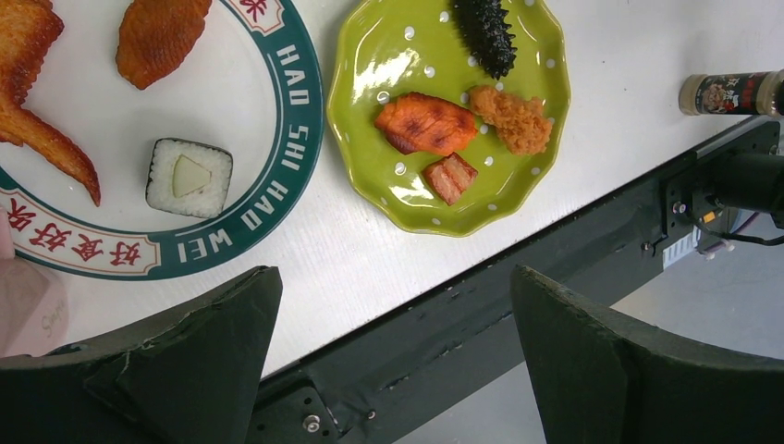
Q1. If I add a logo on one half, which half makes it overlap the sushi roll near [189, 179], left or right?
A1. left

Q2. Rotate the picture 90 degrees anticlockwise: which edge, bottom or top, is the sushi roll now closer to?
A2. bottom

